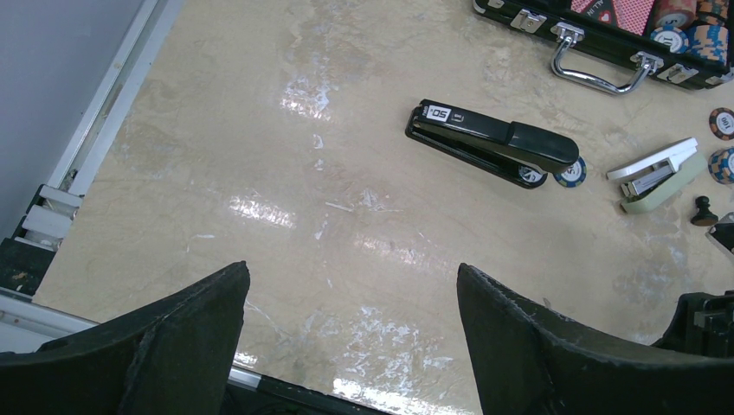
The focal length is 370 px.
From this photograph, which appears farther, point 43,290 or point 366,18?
point 366,18

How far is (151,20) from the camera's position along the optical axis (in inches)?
14.04

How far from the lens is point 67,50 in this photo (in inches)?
12.53

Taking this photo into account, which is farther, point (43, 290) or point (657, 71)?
point (657, 71)

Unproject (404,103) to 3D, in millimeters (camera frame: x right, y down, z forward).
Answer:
(32, -108, 372)

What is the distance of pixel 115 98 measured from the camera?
0.342 meters

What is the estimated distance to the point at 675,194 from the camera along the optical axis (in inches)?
16.20

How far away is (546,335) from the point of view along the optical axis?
0.078 metres

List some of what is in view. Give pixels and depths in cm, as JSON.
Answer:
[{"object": "stapler", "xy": [493, 142], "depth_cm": 31.9}]

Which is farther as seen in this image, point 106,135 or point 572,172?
point 572,172

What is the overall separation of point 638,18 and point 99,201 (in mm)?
570

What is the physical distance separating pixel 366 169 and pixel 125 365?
0.969ft

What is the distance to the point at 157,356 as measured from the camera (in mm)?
84

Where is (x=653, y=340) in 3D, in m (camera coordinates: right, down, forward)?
(0.292, 0.135, 0.383)

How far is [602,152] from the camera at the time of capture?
40.3cm

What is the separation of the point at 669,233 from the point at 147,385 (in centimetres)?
49.5

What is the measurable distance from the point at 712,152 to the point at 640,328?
228mm

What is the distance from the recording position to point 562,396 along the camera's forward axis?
69 mm
